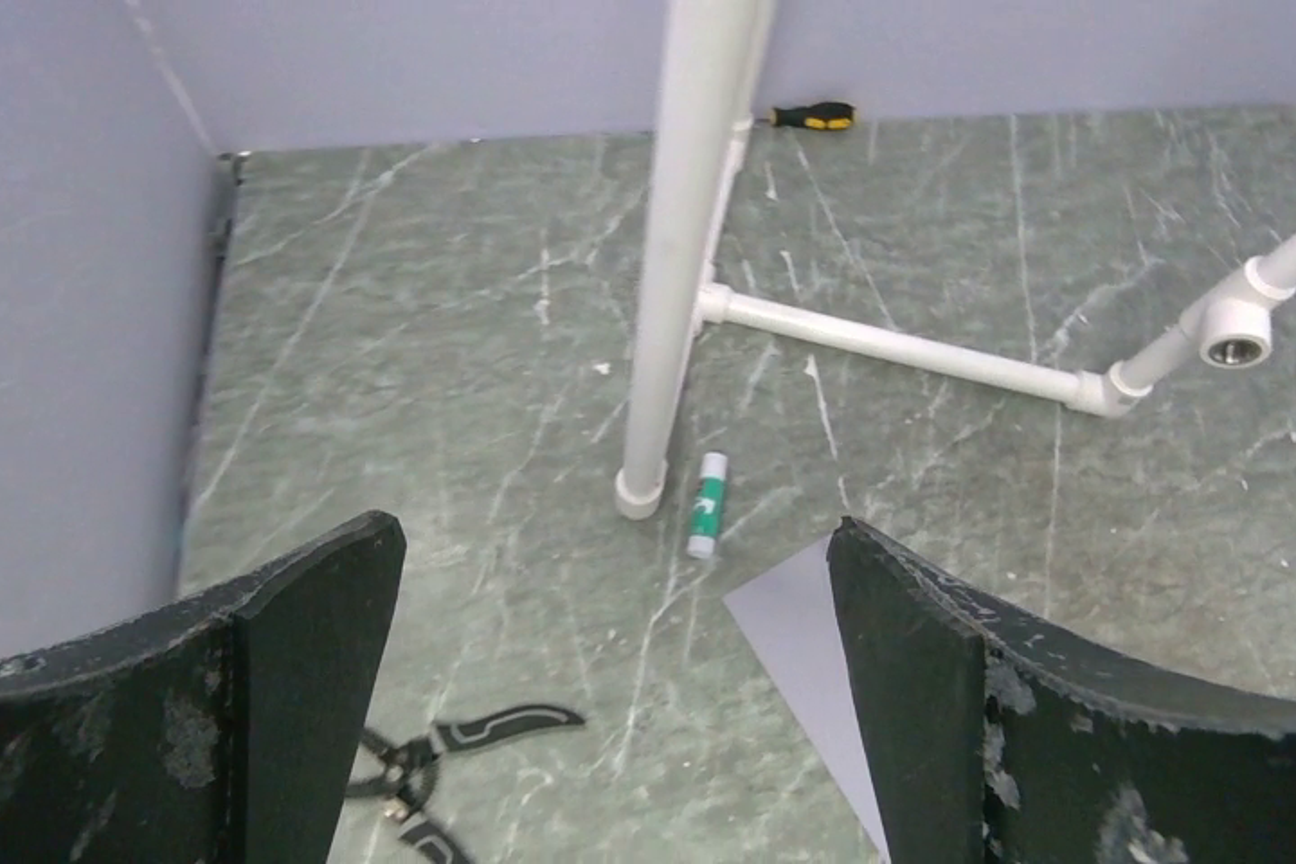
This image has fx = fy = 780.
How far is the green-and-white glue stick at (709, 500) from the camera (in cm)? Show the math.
Real span ≈ 8.3 cm
Opposite edges: (698, 558), (718, 454)
Span in pixels = √((718 - 698)² + (558 - 454)²) = 106 px
Depth = focal length × real span / span in pixels = 780 × 8.3 / 106 = 61.1 cm
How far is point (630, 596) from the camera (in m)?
0.577
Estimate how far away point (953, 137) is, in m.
0.792
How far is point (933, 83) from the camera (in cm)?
77.4
